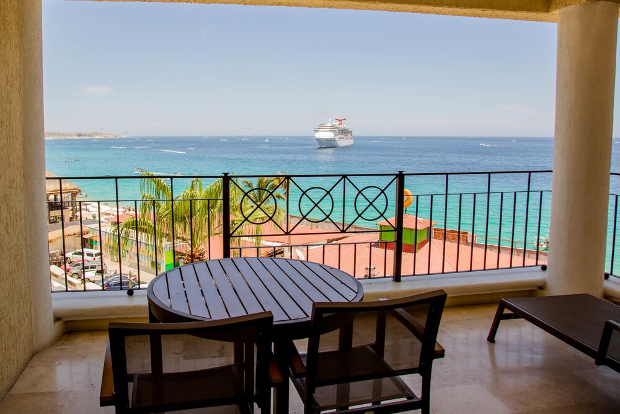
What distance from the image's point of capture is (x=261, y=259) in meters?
2.63

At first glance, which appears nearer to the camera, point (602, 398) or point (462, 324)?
point (602, 398)

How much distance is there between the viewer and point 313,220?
374 centimetres

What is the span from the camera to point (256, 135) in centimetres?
4481

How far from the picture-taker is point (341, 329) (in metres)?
1.51

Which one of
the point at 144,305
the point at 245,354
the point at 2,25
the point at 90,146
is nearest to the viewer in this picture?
the point at 245,354

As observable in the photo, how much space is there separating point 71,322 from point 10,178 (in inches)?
45.6

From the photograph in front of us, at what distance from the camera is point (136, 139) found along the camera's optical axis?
44.3m

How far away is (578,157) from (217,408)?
3241mm

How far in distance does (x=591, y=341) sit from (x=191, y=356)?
6.78 ft

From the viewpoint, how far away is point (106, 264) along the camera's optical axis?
19812 mm

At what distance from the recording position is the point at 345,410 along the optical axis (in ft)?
5.37

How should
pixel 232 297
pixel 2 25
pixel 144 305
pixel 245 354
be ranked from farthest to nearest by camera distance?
pixel 144 305
pixel 2 25
pixel 232 297
pixel 245 354

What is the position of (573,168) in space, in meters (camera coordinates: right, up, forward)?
(2.02, 0.30, 3.53)

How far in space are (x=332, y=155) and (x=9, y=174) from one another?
136ft

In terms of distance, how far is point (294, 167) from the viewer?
1577 inches

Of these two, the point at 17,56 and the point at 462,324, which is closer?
the point at 17,56

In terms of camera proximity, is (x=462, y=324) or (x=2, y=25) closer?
(x=2, y=25)

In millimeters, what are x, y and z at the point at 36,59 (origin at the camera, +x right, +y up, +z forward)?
(-1630, 881, 2738)

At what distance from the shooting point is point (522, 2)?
3.65 m

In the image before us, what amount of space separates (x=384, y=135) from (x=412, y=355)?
46.2 meters

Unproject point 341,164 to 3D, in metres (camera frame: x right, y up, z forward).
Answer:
(2.86, 3.90, 41.84)

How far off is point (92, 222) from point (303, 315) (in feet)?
79.2
